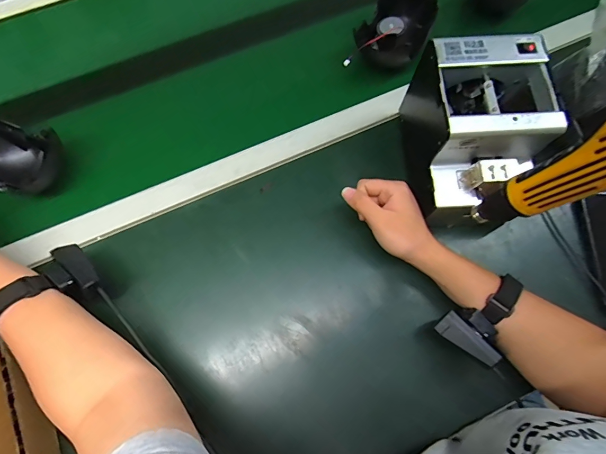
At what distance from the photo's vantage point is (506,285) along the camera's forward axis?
1.388ft

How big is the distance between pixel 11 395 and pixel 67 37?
2.832 ft

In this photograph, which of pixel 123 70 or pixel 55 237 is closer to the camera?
pixel 55 237

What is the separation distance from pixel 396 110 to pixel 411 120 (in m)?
0.028

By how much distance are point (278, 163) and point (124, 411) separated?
0.342 metres

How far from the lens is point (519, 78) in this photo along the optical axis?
1.464 feet

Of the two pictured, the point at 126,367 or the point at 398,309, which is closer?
the point at 126,367

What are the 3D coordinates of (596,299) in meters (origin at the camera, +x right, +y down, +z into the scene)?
(0.379, 0.093, 0.476)

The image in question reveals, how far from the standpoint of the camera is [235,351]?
1.454 feet

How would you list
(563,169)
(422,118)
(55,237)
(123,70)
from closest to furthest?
(563,169), (55,237), (422,118), (123,70)

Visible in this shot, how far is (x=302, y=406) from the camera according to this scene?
0.428 meters

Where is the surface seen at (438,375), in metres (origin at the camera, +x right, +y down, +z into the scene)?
(0.161, 0.177, 0.438)

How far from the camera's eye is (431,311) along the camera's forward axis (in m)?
0.471

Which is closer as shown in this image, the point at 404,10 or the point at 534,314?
the point at 534,314

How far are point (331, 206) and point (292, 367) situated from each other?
212 millimetres

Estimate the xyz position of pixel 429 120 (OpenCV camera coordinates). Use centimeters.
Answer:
(17.8, -14.9, 51.7)

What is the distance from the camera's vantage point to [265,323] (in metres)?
0.455

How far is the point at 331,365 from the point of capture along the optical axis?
44.1cm

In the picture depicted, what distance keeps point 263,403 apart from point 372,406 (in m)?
0.126

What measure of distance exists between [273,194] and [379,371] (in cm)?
26.3

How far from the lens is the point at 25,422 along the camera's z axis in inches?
14.53

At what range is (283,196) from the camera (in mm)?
506

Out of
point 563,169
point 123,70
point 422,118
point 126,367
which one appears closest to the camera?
point 563,169
